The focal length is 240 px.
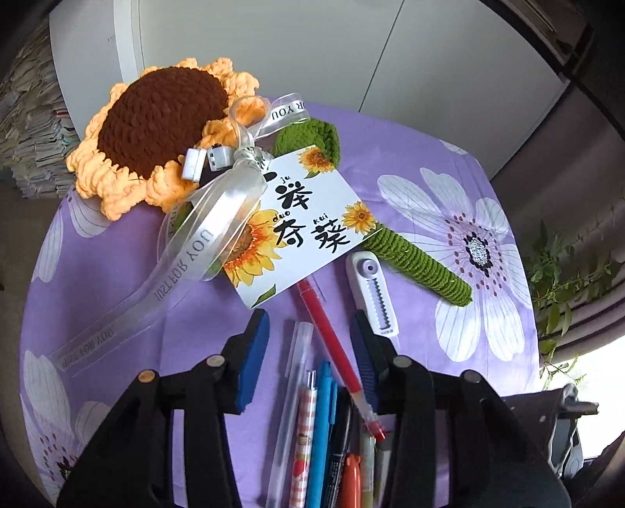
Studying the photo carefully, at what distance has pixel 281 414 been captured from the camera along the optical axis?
0.127 meters

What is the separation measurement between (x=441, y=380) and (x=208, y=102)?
236 mm

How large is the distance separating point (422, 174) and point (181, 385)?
0.304 meters

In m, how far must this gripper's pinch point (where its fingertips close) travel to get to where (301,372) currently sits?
0.043

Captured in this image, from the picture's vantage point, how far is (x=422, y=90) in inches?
16.37

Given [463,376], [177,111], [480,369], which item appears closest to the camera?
[463,376]

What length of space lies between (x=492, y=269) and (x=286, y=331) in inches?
9.52

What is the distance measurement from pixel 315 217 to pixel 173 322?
0.402 ft

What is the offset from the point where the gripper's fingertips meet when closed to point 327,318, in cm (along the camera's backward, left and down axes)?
(-2.4, -1.0, 0.7)

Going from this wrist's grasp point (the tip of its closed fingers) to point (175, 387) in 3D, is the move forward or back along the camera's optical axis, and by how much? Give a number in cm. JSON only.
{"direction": "back", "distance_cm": 6.4}

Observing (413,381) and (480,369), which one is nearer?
(413,381)

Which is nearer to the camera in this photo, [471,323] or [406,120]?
[471,323]

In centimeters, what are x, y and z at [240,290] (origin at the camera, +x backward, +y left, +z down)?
(-13.7, 4.3, 2.1)

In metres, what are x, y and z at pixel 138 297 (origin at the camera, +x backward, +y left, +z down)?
(-0.138, 0.127, 0.030)

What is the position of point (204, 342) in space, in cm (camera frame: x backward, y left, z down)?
(-13.9, 7.2, 5.7)

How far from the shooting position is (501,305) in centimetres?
20.4

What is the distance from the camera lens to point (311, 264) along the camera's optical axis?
15.3 cm

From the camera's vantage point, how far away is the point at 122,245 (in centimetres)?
15.2

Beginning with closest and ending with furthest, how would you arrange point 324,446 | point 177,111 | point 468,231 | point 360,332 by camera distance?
point 360,332 < point 324,446 < point 177,111 < point 468,231

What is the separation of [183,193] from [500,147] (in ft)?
2.716

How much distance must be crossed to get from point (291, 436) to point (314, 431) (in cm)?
1.5

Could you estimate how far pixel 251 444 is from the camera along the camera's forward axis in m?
0.114

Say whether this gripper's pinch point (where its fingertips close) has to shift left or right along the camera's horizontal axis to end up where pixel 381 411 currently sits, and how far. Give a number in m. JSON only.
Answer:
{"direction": "right", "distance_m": 0.023}

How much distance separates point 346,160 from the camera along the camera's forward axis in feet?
0.788

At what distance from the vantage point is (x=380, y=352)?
0.082 m

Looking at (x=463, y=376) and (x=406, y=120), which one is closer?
(x=463, y=376)

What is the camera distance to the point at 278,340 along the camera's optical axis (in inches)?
5.91
